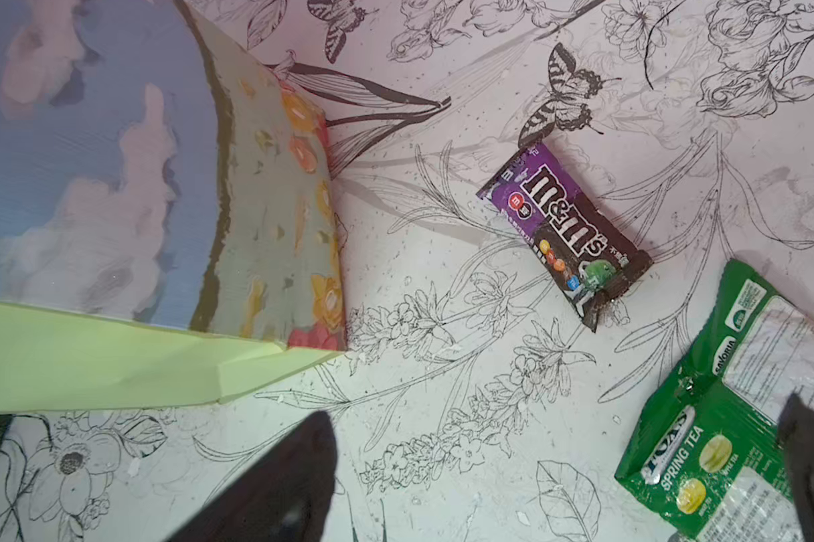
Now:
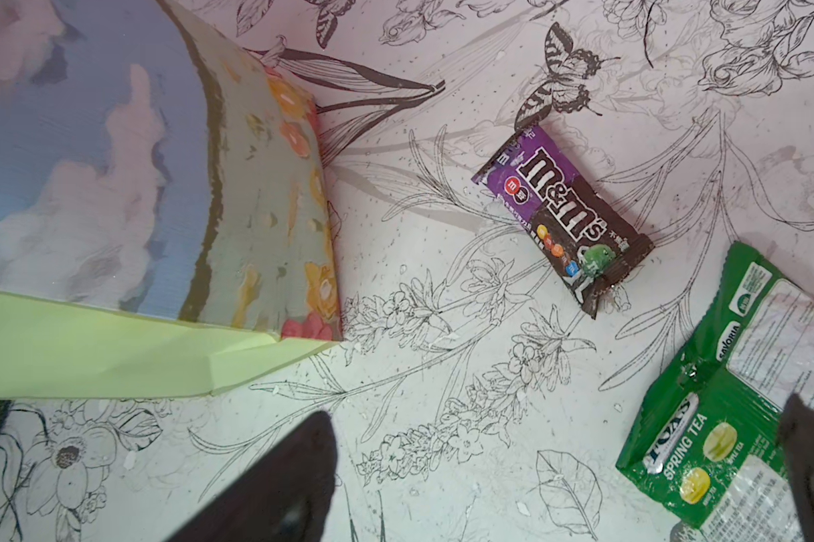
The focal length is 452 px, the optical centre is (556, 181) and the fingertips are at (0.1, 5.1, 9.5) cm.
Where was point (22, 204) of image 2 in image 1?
[40, 219]
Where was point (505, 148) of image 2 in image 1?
[509, 164]
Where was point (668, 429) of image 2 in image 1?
[665, 441]
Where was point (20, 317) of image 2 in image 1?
[39, 329]
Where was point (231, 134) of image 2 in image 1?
[240, 150]
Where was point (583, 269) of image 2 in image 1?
[584, 284]
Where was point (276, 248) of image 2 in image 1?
[283, 260]
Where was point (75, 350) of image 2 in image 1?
[90, 361]
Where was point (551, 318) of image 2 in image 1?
[553, 331]
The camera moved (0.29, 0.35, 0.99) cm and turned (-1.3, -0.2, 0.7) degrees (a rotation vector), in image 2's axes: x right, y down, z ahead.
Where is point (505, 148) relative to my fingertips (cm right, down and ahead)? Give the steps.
In image 1: (509, 164)
Lens distortion: small
Corrected for the turn = (509, 164) rotated by (1.3, 0.2, -0.7) degrees = (510, 154)
Parallax in y = 154 - 148 = 6 px, too small to triangulate
Estimated depth ~ 31.6 cm
Right of the camera = (x - centre x) * depth / focal length = (505 - 556) * 31.6 / 452 = -3.6 cm
Down from the camera = (y - centre y) * depth / focal length = (148 - 181) * 31.6 / 452 = -2.3 cm
Offset = (right, down, depth) - fingertips = (-3.6, -2.3, 31.6) - (0.1, 5.1, 9.5) = (-3.7, -7.4, 22.1) cm
Would the fingertips close on that exact spot? no
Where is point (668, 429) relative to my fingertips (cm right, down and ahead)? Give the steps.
In image 1: (665, 441)
Lens distortion: small
Corrected for the turn = (665, 441) rotated by (1.3, 0.2, -0.7) degrees = (668, 426)
Parallax in y = 426 - 429 = -3 px, too small to triangulate
Estimated depth ~ 23.7 cm
Right of the camera ~ 5.9 cm
Down from the camera ~ 12.2 cm
Offset = (right, down, depth) - fingertips = (5.9, 12.2, 23.7) - (0.1, 5.1, 9.5) = (5.8, 7.1, 14.2) cm
Would the fingertips close on that exact spot? no
